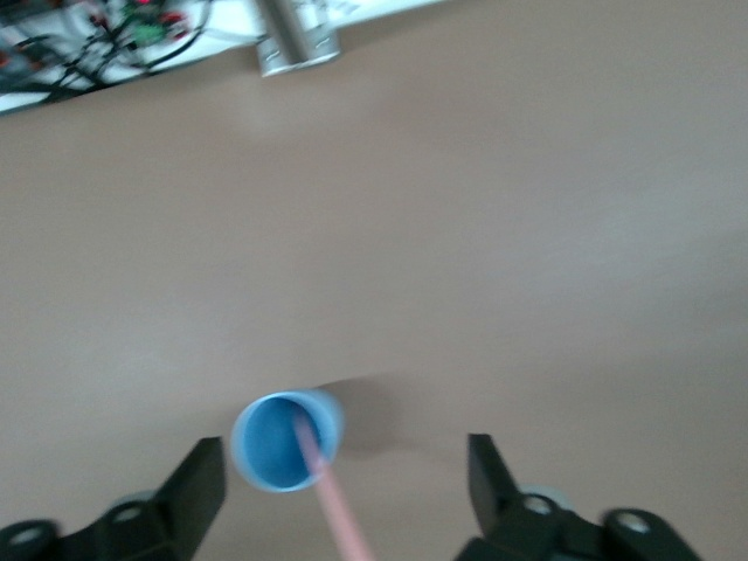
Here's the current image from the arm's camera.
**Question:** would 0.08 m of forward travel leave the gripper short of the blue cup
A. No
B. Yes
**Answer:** B. Yes

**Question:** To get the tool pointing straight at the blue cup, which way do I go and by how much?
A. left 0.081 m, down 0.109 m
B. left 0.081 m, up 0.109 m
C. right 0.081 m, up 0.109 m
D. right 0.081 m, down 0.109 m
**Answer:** A. left 0.081 m, down 0.109 m

